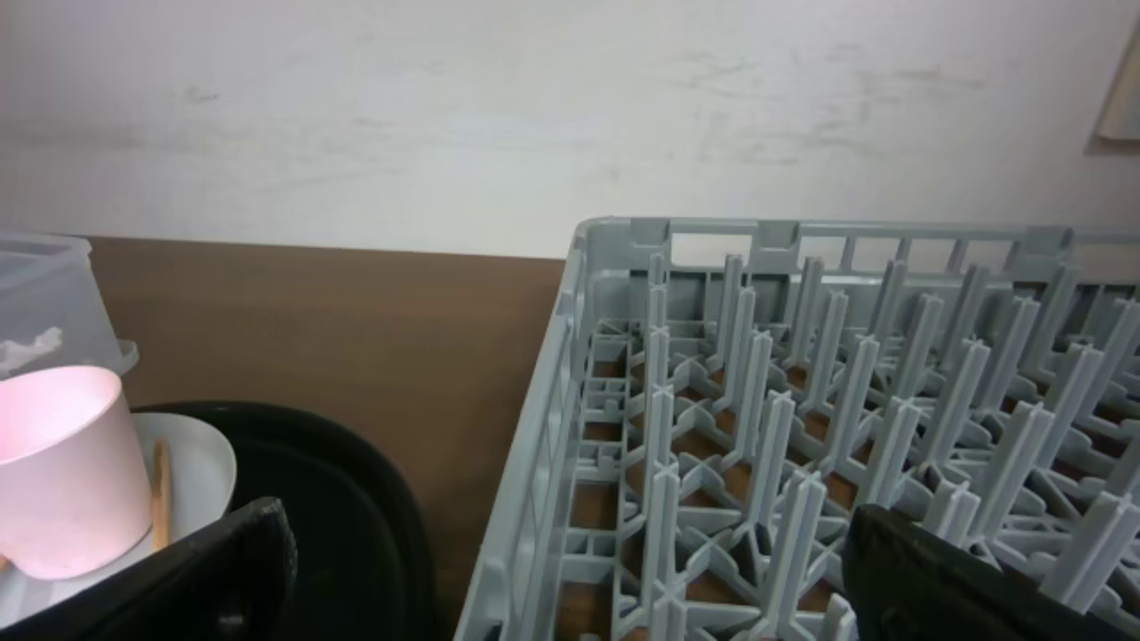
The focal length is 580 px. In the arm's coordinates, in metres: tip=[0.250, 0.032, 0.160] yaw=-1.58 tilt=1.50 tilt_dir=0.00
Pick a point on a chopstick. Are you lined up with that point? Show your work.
Chopstick: at (161, 490)
Spot straight below the gripper: below the picture
Gap right in the picture ≈ -0.230 m
Gap up in the picture ≈ 0.165 m
Picture right, in the arm's axes = (cos(yaw), sin(yaw)) = (cos(-1.58), sin(-1.58)) = (-0.009, -1.000)
Picture up, in the arm's axes = (-sin(yaw), cos(yaw)) = (1.000, -0.009)
Move = gap right × picture right + gap up × picture up = -0.230 × (-0.009, -1.000) + 0.165 × (1.000, -0.009) = (0.167, 0.229) m
New position = tip + move = (0.250, 0.032) + (0.167, 0.229) = (0.417, 0.261) m
Distance to move = √(0.167² + 0.229²) = 0.283 m
Lined up (within 0.02 m)? 0.283 ≥ 0.02, so no
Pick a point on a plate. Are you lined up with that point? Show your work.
Plate: at (203, 463)
Spot straight below the gripper: below the picture
Gap right in the picture ≈ -0.224 m
Gap up in the picture ≈ 0.193 m
Picture right, in the arm's axes = (cos(yaw), sin(yaw)) = (cos(-1.58), sin(-1.58)) = (-0.009, -1.000)
Picture up, in the arm's axes = (-sin(yaw), cos(yaw)) = (1.000, -0.009)
Move = gap right × picture right + gap up × picture up = -0.224 × (-0.009, -1.000) + 0.193 × (1.000, -0.009) = (0.195, 0.222) m
New position = tip + move = (0.250, 0.032) + (0.195, 0.222) = (0.445, 0.254) m
Distance to move = √(0.195² + 0.222²) = 0.295 m
Lined up (within 0.02 m)? 0.295 ≥ 0.02, so no
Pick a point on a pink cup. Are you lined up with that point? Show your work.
Pink cup: at (73, 469)
Spot straight below the gripper: below the picture
Gap right in the picture ≈ -0.220 m
Gap up in the picture ≈ 0.121 m
Picture right, in the arm's axes = (cos(yaw), sin(yaw)) = (cos(-1.58), sin(-1.58)) = (-0.009, -1.000)
Picture up, in the arm's axes = (-sin(yaw), cos(yaw)) = (1.000, -0.009)
Move = gap right × picture right + gap up × picture up = -0.220 × (-0.009, -1.000) + 0.121 × (1.000, -0.009) = (0.123, 0.219) m
New position = tip + move = (0.250, 0.032) + (0.123, 0.219) = (0.373, 0.251) m
Distance to move = √(0.123² + 0.219²) = 0.251 m
Lined up (within 0.02 m)? 0.251 ≥ 0.02, so no
